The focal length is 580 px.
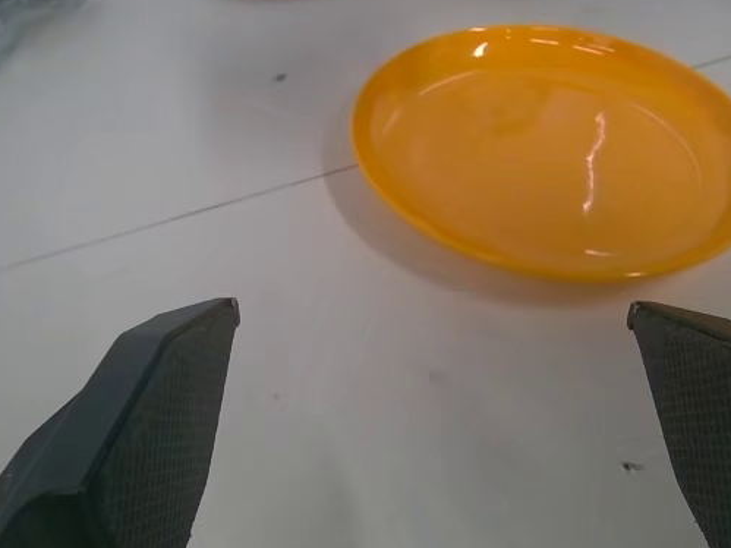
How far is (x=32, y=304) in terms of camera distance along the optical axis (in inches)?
9.84

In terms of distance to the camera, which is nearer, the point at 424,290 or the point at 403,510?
the point at 403,510

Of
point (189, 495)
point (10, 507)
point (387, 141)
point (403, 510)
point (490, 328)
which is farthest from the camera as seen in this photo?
point (387, 141)

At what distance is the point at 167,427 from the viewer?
73 mm

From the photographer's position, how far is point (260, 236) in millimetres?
269

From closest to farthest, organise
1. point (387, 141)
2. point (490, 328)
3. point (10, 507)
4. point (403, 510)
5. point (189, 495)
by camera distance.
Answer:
point (10, 507), point (189, 495), point (403, 510), point (490, 328), point (387, 141)

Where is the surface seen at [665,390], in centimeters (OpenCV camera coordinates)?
(4.8, 1.9, 9.1)

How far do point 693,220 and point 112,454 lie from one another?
26.9 centimetres

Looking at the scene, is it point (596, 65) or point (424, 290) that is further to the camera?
point (596, 65)

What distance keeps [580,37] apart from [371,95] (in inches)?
5.32

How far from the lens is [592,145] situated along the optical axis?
11.81 inches

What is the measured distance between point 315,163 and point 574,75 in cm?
16.4

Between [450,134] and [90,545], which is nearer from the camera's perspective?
[90,545]

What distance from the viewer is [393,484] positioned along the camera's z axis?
191 millimetres

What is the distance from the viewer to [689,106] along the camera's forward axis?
0.304 meters

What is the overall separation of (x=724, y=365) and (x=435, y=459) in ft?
0.437

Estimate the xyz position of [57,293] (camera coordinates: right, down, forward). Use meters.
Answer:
(-0.133, 0.009, 0.253)

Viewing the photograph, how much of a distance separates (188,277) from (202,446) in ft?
0.590

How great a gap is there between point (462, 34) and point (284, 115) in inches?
4.51

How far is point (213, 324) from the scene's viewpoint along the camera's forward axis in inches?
3.66

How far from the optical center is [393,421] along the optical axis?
207 millimetres

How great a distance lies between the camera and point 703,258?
0.226m

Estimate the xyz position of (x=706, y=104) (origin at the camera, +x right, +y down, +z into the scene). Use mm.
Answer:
(182, -90, 300)
